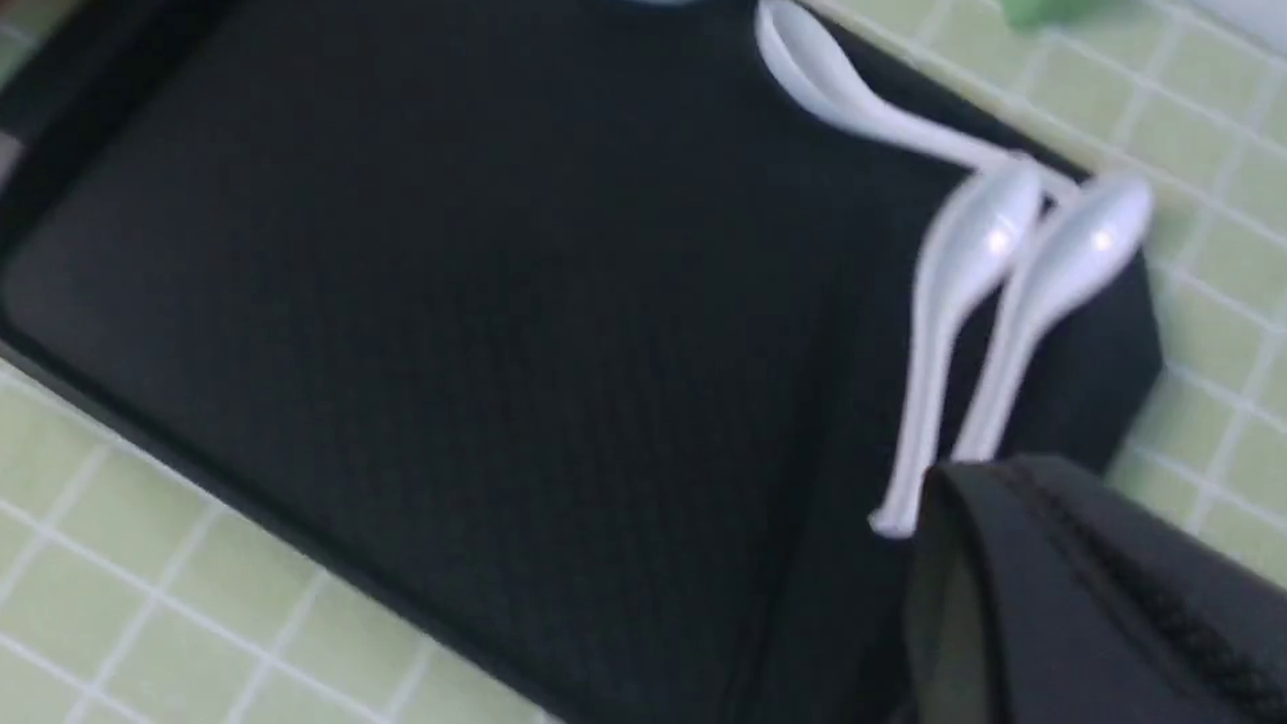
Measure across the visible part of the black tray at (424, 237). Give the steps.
Real size ≈ 27.7 cm
Opposite edges: (334, 569), (698, 3)
Apparent size = √((698 − 334)² + (569 − 3)²) = 673 px
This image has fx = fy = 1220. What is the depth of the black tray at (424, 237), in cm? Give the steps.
Depth = focal length × real size / apparent size = 1220 × 27.7 / 673 = 50.2 cm
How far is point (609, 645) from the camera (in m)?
0.449
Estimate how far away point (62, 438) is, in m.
0.458
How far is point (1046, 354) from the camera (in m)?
0.477
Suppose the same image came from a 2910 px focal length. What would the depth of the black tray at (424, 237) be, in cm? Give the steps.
Depth = focal length × real size / apparent size = 2910 × 27.7 / 673 = 119.8 cm
